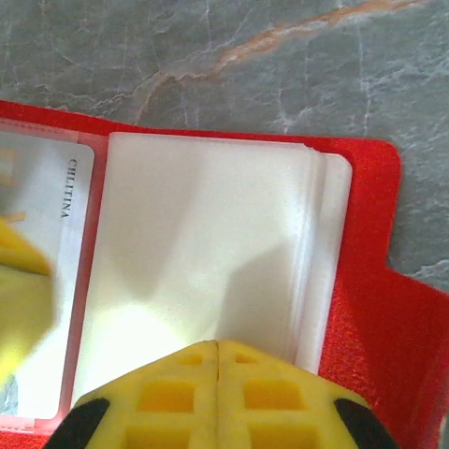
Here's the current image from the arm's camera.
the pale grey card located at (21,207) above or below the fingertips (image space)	above
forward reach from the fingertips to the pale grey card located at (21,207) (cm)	3
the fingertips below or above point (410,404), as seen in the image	above
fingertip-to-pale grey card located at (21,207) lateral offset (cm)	left: 6
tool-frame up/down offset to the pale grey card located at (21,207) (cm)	up: 3
